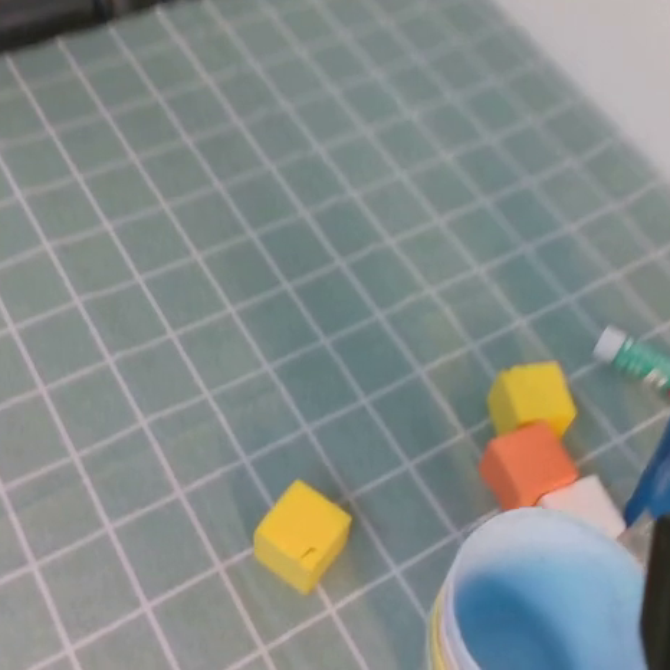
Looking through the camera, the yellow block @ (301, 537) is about 16.3 inches away.
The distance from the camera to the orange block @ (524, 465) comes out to 17.5 inches.
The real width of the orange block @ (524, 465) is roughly 1.7 inches.
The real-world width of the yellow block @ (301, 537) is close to 1.5 inches.
